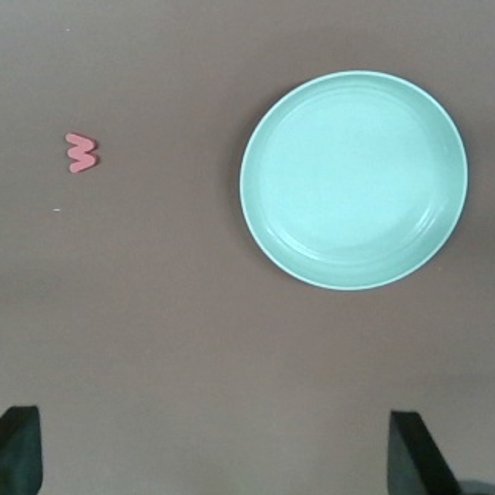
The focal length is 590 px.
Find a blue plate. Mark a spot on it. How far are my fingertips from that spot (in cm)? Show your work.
Where the fingertips would meet: pixel (219, 424), depth ≈ 16.4 cm
Blue plate: pixel (355, 174), depth ≈ 53.3 cm
Ahead = object depth − fingertip depth = 53.3 − 16.4 = 36.9 cm
Right of the fingertips ≈ 9.7 cm
Down from the fingertips ≈ -9.0 cm
Total distance = √(ahead² + right² + down²) = √(36.9² + 9.7² + (-9.0)²) = 39.2 cm
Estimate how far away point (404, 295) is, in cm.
57.4
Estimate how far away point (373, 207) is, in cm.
54.2
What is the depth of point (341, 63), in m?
0.509
